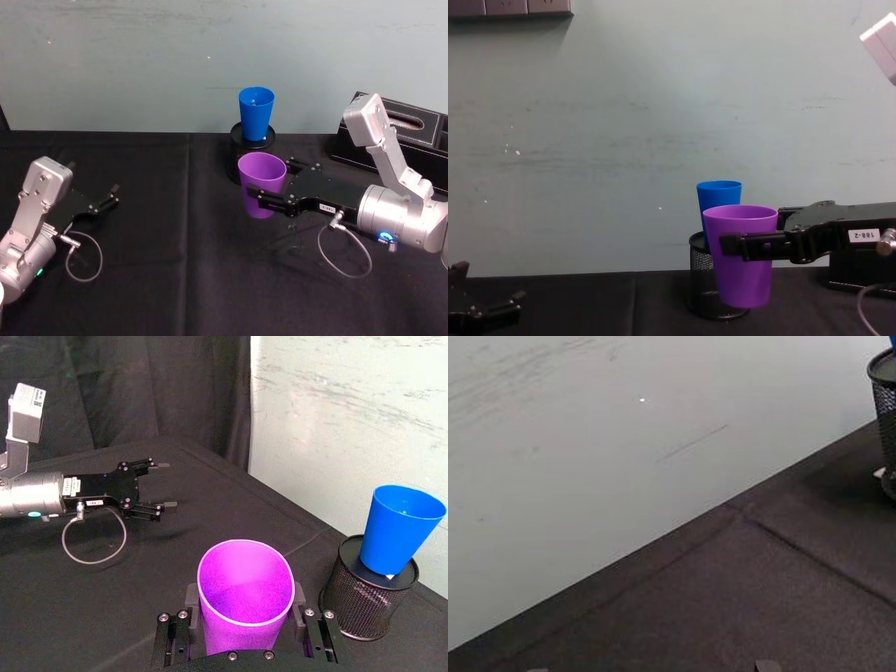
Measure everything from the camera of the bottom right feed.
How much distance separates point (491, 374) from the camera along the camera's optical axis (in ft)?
1.99

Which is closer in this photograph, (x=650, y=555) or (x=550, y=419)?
(x=650, y=555)

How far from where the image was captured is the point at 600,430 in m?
0.68

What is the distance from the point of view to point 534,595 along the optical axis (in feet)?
2.41

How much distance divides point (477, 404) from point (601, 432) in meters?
0.16

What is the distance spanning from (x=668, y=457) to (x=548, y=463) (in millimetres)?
171

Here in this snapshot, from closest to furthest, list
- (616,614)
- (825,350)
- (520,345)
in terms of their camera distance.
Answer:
1. (616,614)
2. (520,345)
3. (825,350)

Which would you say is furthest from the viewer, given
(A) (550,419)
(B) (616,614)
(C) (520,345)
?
(A) (550,419)

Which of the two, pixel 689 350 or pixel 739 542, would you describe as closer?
pixel 739 542

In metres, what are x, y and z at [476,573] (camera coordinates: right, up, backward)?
(-0.267, -0.094, -0.688)

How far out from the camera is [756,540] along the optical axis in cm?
40.9

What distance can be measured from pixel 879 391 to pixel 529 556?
509mm

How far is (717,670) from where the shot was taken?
1.025 ft

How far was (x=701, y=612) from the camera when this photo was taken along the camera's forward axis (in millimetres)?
359

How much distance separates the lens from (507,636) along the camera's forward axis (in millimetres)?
407

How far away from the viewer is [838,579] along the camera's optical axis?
1.124 ft

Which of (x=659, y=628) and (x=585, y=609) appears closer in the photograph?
(x=659, y=628)

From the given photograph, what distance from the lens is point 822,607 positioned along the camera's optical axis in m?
0.33

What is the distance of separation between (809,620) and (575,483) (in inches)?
17.40

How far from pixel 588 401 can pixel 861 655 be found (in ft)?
1.57

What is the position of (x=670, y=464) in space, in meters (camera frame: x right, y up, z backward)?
(-0.004, 0.057, -0.740)

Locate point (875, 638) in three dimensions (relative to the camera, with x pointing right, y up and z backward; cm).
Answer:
(11.1, -7.4, -29.5)
